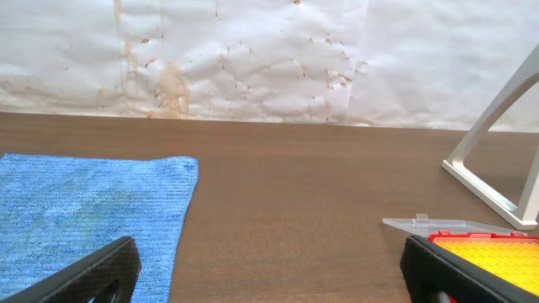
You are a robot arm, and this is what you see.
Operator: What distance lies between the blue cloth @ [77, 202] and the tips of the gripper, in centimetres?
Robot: 33.1
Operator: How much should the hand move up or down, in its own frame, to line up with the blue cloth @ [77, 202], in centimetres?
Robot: 13.0 down
